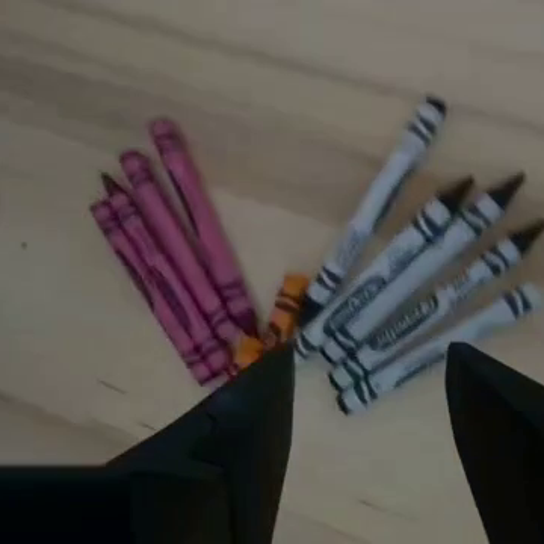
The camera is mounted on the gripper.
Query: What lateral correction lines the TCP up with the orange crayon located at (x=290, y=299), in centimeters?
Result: 2.4 centimeters left, approximately.
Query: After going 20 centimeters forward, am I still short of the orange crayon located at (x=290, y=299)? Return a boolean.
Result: false
